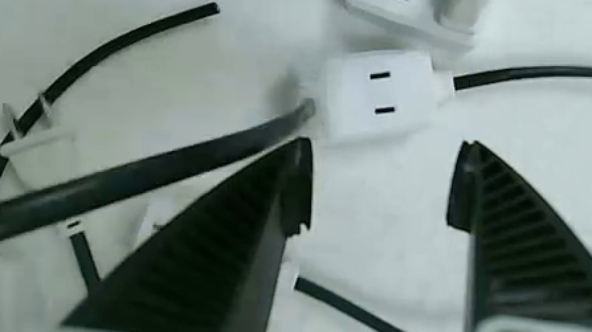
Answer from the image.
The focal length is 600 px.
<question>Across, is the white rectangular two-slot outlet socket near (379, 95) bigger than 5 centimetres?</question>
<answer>Nope.</answer>
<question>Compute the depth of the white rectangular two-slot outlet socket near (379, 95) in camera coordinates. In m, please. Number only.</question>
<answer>0.200</answer>
